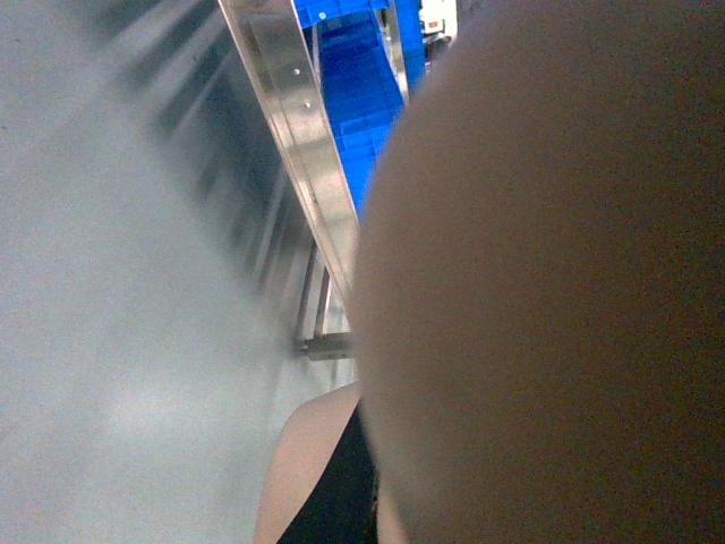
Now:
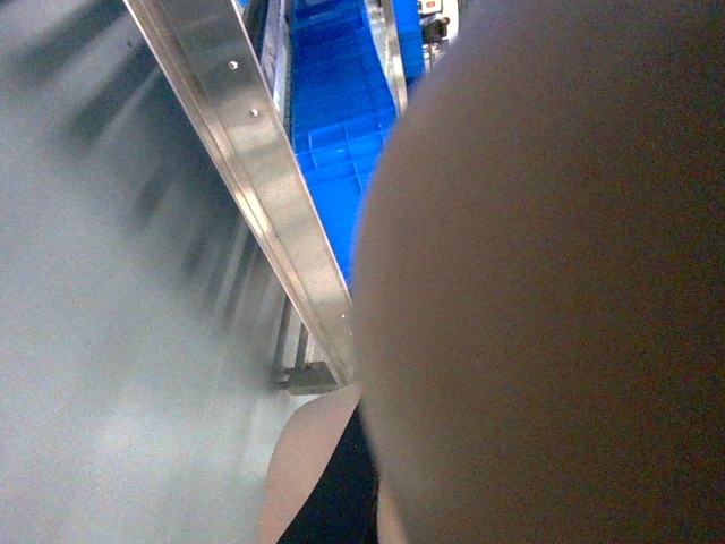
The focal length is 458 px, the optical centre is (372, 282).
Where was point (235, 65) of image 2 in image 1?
[299, 72]
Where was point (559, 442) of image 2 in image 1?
on the gripper
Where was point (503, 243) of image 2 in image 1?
on the gripper
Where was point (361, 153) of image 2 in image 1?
[380, 138]
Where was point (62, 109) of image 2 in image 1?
[153, 107]
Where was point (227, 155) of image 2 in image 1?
[287, 136]
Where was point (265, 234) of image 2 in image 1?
[306, 200]
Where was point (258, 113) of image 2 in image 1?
[310, 106]
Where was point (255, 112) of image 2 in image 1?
[308, 105]
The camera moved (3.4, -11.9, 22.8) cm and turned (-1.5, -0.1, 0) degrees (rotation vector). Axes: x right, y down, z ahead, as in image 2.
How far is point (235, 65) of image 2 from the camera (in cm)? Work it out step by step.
Match in image 1: (299, 72)
Lens distortion: small
Without the rotation = (299, 72) rotated by (1.5, 0.1, 0) degrees = (299, 57)
Shift in x = 299 - 235 = 64 px
Pixels from centre = 299 - 372 = -73 px
Depth = (focal length × move right - pixels from centre × move ahead) / shift = (458 × 3.4 - (-73) × 22.8) / 64 = (1557.2 - (-1664.4)) / 64 = 3221.6 / 64 = 50.3 cm
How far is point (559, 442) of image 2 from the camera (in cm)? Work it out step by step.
Match in image 1: it moves with the camera, so can't triangulate
Depth ≈ 4.9 cm
